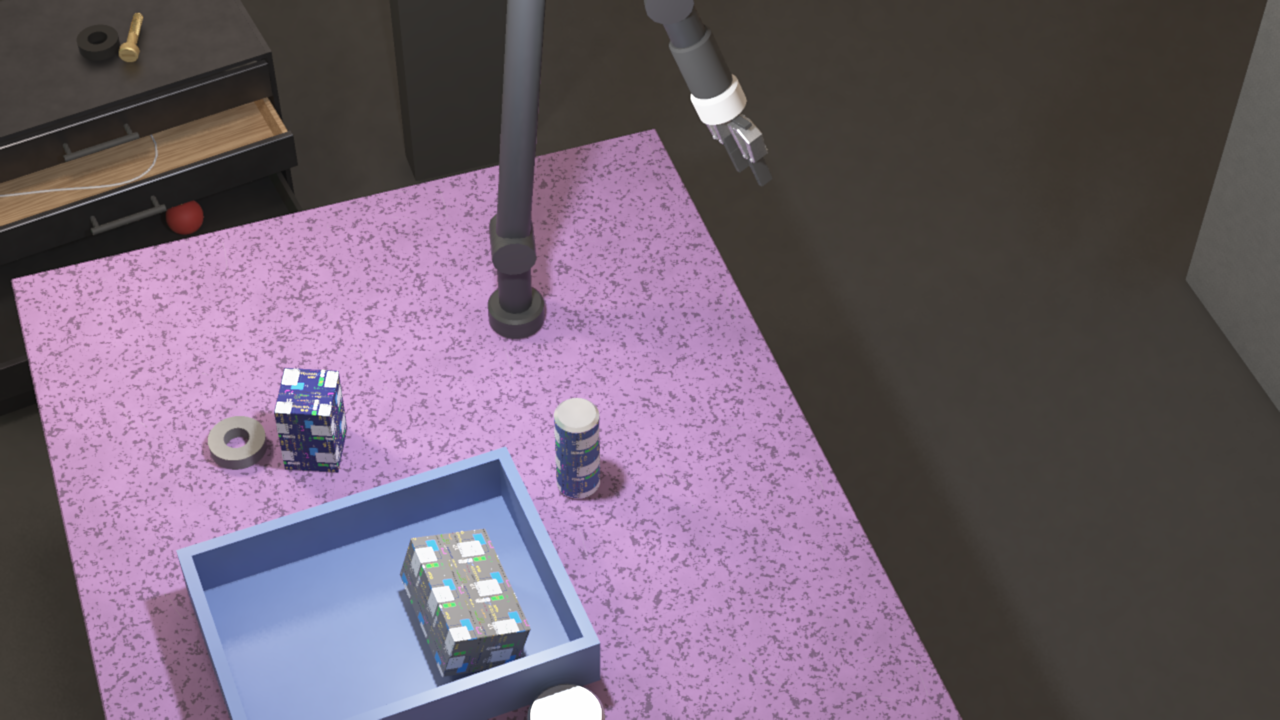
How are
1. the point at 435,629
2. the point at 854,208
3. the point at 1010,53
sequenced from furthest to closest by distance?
the point at 1010,53 > the point at 854,208 > the point at 435,629

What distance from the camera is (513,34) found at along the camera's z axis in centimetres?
237.3

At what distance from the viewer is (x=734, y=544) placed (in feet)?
8.265

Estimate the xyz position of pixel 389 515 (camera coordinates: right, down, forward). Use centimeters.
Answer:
(-29.6, 18.3, 250.2)

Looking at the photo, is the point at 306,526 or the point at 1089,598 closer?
the point at 306,526

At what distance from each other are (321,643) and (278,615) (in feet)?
0.215

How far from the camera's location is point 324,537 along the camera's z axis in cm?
248.3

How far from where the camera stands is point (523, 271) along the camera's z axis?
104.03 inches

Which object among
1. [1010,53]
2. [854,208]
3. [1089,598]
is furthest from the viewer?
[1010,53]

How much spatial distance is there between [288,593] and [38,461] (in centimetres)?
107.4

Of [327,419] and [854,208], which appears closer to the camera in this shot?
[327,419]

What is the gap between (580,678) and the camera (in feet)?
7.789

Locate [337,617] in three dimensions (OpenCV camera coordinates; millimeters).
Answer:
(-349, 297, 2443)

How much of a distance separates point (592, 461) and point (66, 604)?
1.089 metres

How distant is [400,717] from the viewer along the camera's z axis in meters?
2.285

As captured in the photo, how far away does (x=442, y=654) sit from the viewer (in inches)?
92.66

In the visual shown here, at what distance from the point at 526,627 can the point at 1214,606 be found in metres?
1.314

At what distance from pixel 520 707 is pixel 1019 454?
1.297m

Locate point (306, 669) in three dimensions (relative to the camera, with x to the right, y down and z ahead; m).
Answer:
(-0.377, 0.350, 2.396)

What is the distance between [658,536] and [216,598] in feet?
1.712

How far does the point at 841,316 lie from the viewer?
3.598 meters

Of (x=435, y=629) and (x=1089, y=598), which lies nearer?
(x=435, y=629)

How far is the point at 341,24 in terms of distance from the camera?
160.99 inches
